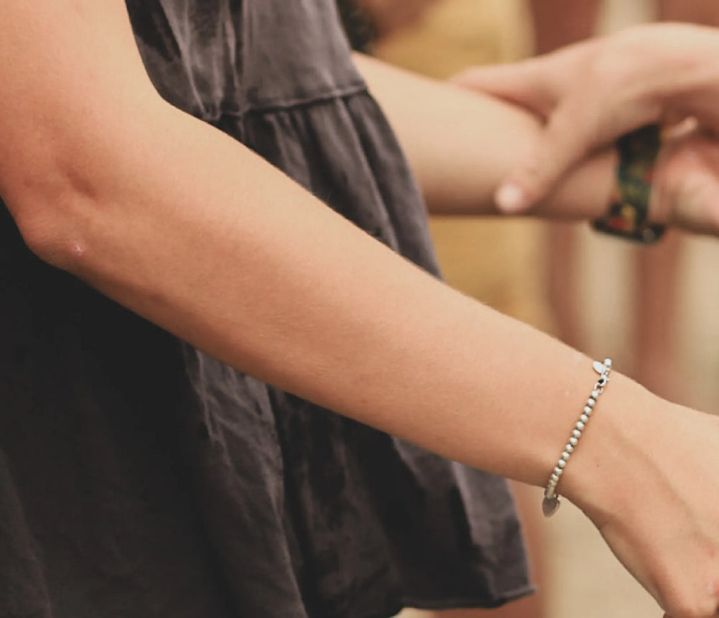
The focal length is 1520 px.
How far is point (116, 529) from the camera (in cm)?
63.2
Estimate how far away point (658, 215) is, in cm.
81.3
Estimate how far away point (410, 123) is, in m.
0.809
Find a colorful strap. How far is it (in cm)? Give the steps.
Location: (634, 188)
Edge pixels: (627, 238), (643, 127)
Apparent size = √((643 − 627)² + (238 − 127)²) = 112 px
True size ≈ 6.0 cm
Depth = focal length × true size ÷ apparent size = 1520 × 6.0 ÷ 112 = 81.4 cm
